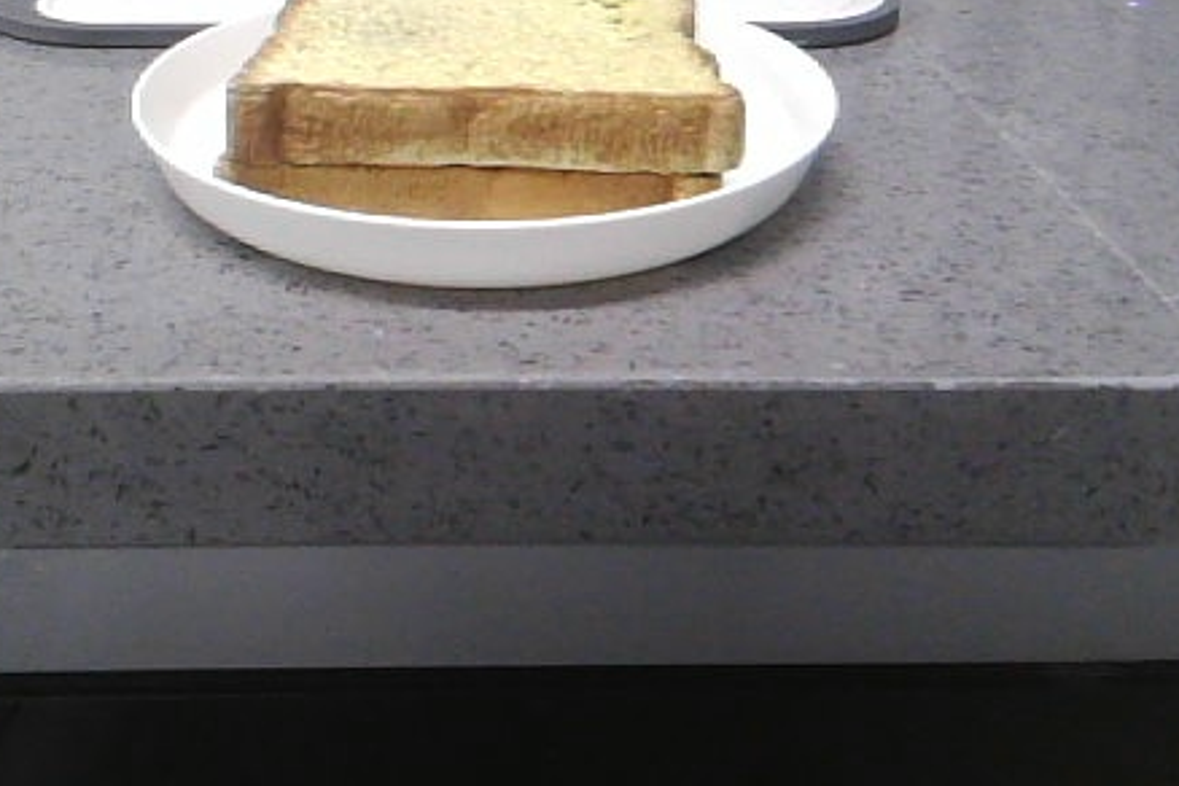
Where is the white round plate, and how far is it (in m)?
(189, 92), 0.378 m
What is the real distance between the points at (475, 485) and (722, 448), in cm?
5.0
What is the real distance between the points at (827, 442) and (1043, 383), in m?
0.043
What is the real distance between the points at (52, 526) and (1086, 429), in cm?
20.9
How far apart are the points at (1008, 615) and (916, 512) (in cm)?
5.9
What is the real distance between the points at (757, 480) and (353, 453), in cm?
8.2
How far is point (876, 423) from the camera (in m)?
0.263
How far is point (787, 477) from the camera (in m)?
0.267
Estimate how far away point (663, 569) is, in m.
0.302
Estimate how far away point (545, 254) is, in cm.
27.6
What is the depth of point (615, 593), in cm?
30.4
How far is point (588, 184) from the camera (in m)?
0.297
